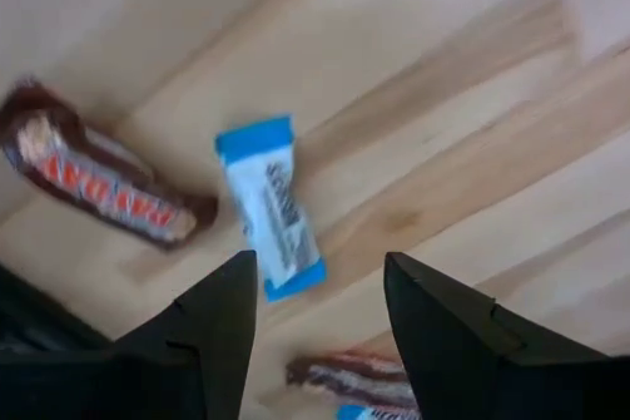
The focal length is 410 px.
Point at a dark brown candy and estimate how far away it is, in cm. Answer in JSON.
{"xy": [85, 169], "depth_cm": 16.0}
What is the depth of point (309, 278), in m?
0.206
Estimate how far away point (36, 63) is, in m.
0.161
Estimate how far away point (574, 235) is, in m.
0.210
